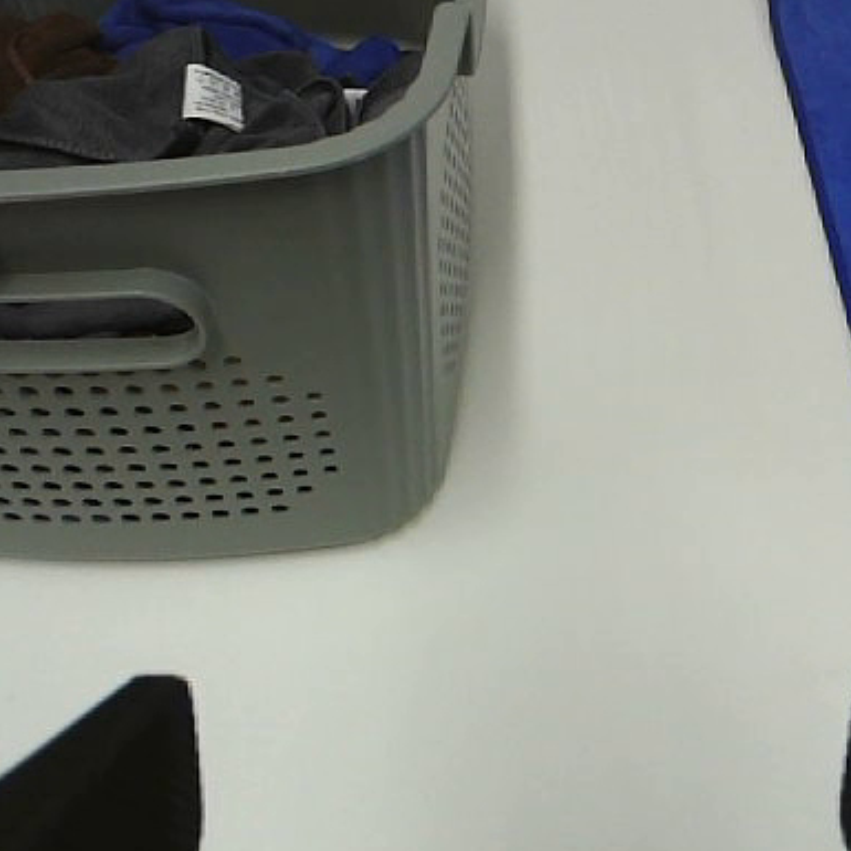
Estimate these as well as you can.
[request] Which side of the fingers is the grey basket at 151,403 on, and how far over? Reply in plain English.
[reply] Estimate: 4.2in to the left.
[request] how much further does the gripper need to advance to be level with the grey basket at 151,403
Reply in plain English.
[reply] 8.5in.
